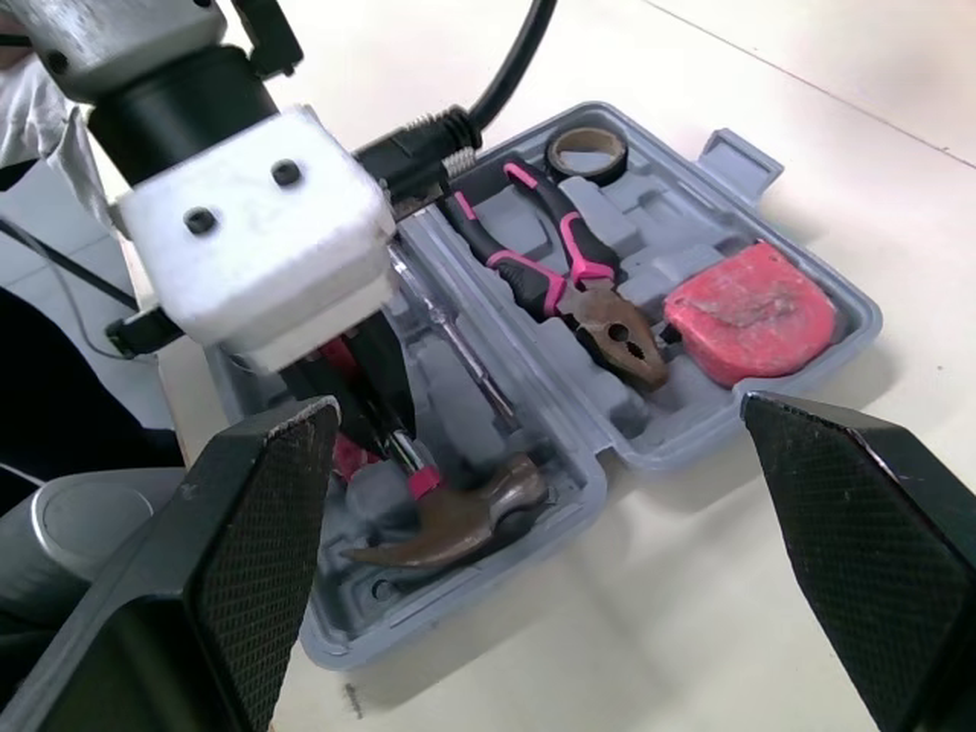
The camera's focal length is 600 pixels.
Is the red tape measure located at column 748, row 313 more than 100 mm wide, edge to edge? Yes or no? No
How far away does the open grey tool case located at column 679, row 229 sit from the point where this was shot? It's about 28.2 cm away.
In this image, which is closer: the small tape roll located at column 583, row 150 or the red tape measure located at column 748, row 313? The red tape measure.
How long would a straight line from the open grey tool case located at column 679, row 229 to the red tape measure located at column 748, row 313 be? It comes to 6.6 cm.
